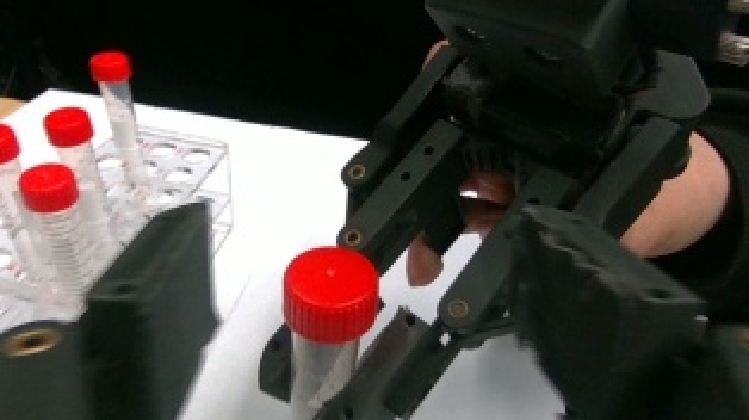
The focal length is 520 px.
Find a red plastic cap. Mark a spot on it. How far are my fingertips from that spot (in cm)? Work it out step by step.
Where the fingertips would meet: at (359, 257), depth ~ 11.4 cm
Red plastic cap: at (48, 192), depth ~ 20.0 cm
Ahead = object depth - fingertip depth = 20.0 - 11.4 = 8.6 cm
Right of the fingertips ~ -11.3 cm
Down from the fingertips ~ -1.9 cm
Total distance = sqrt(ahead**2 + right**2 + down**2) = sqrt(8.6**2 + (-11.3)**2 + (-1.9)**2) = 14.3 cm
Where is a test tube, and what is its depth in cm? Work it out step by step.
Location: (108, 63)
Edge pixels: (108, 50), (127, 180)
Apparent size = sqrt((127 - 108)**2 + (180 - 50)**2) = 131 px
Physical size ~ 7.7 cm
Distance = focal length * physical size / apparent size = 520 * 7.7 / 131 = 30.6 cm
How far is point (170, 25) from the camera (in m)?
1.084
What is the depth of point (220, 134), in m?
0.494
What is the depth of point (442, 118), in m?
0.170
